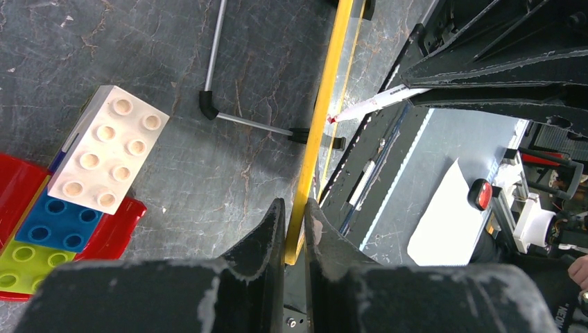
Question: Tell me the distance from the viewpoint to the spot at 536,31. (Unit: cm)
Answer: 15.3 cm.

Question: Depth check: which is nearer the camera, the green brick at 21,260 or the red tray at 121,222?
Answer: The green brick.

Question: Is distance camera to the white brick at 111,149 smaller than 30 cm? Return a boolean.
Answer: True

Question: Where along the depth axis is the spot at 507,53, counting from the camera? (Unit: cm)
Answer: 15.5 cm.

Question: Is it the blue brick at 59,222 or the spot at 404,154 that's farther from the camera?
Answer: The spot at 404,154.

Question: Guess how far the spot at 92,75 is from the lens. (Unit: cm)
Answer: 20.7 cm.

